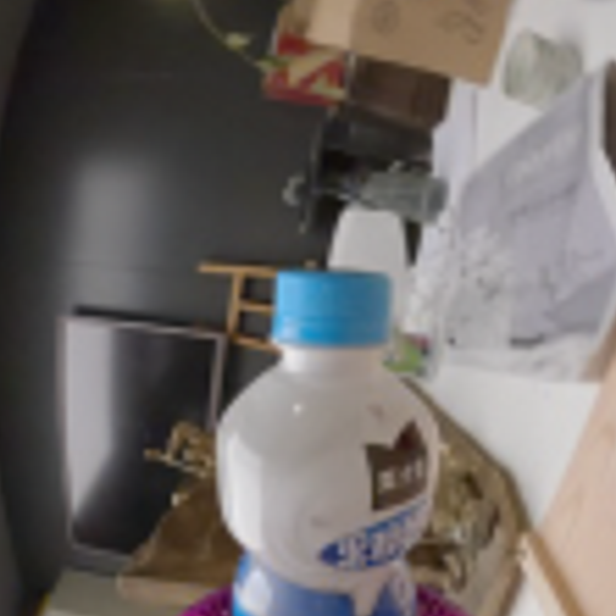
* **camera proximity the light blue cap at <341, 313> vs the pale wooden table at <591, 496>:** The light blue cap.
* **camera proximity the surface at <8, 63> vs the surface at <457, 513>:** The surface at <457, 513>.
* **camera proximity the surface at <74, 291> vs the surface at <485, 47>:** The surface at <485, 47>.
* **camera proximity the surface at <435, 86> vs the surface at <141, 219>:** The surface at <435, 86>.
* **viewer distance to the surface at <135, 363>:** 2.40 meters.
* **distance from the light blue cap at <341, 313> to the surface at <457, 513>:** 0.35 meters.
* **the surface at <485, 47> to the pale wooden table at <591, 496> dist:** 0.61 meters.
